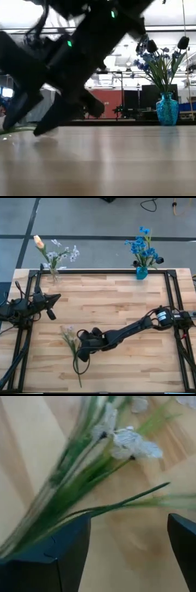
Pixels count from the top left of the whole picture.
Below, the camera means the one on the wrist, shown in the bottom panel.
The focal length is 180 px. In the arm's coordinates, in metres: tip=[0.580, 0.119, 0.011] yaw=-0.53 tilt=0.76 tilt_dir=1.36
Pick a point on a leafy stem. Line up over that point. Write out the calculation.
Leafy stem: pixel (79, 478)
Where the gripper would land: (137, 526)
Error right in the picture ≈ -0.044 m
Error up in the picture ≈ 0.040 m
Picture right, in the arm's axes = (cos(yaw), sin(yaw)) = (cos(-0.53), sin(-0.53)) = (0.863, -0.506)
Picture up, in the arm's axes = (-sin(yaw), cos(yaw)) = (0.506, 0.863)
Move = error right × picture right + error up × picture up = -0.044 × (0.863, -0.506) + 0.040 × (0.506, 0.863) = (-0.018, 0.057) m
Target = tip + move = (0.580, 0.119) + (-0.018, 0.057) = (0.562, 0.176) m
Distance to move = √((-0.018)² + 0.057²) = 0.060 m
Lined up to begin with (within 0.02 m)? 0.060 ≥ 0.02, so no
